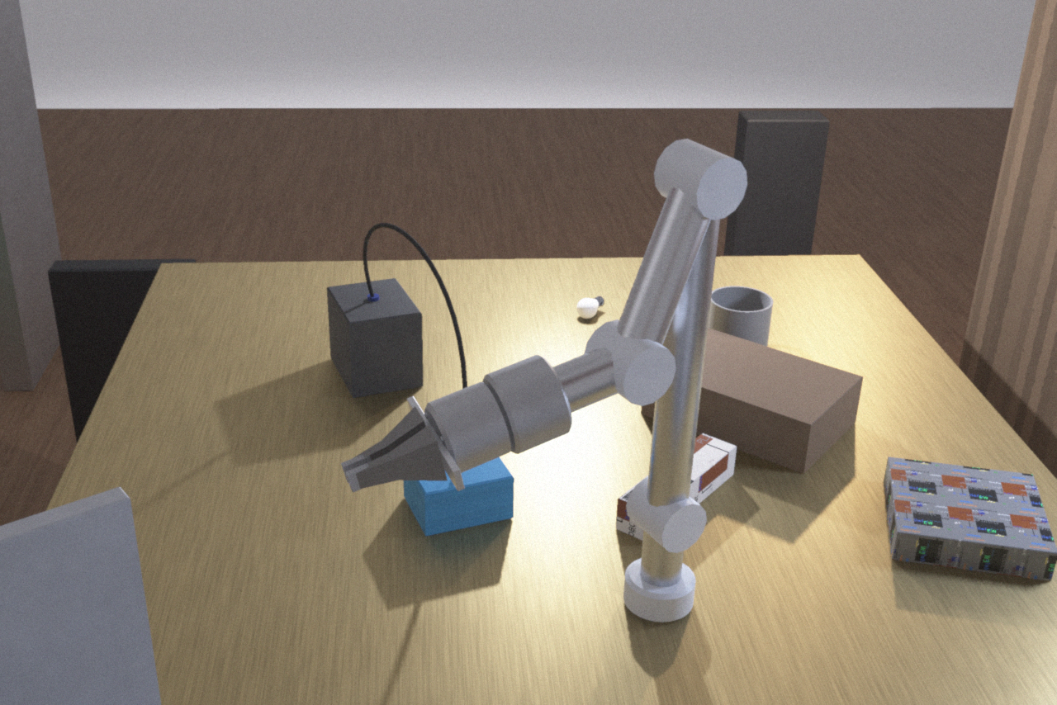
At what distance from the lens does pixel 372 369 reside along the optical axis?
5.124 ft

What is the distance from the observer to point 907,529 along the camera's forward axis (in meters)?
1.27

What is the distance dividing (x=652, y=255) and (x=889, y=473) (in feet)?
1.76

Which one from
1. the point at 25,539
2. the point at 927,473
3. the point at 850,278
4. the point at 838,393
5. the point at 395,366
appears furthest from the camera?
the point at 850,278

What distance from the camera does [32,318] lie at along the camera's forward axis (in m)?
3.27

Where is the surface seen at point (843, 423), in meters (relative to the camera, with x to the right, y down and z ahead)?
(0.395, 0.090, 1.505)

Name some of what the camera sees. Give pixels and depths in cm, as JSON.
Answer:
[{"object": "bulb", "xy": [590, 306], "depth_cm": 178.9}]

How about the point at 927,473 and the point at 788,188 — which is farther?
the point at 788,188

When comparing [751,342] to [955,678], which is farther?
[751,342]

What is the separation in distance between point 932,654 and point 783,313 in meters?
0.77

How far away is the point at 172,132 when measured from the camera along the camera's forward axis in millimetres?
5420

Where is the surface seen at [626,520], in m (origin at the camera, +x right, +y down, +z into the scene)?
(0.107, 0.183, 1.309)

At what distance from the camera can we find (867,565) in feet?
4.19

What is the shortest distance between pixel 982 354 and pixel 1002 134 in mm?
4037

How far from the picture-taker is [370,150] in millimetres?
5253

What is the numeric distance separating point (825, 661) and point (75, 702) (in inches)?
28.46

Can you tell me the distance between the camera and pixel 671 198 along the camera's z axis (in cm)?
100.1

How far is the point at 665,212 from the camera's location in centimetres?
100.1
